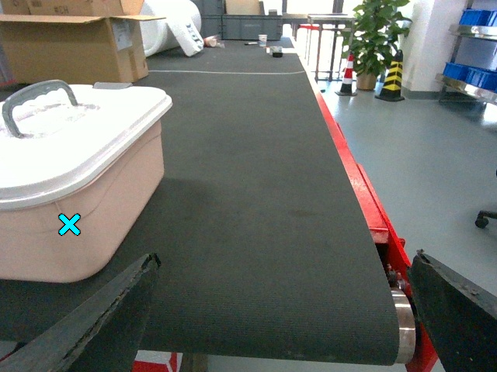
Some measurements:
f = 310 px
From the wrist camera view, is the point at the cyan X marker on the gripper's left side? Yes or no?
yes
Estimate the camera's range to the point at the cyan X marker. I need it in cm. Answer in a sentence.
The camera sees the point at the cyan X marker at a depth of 30.5 centimetres.
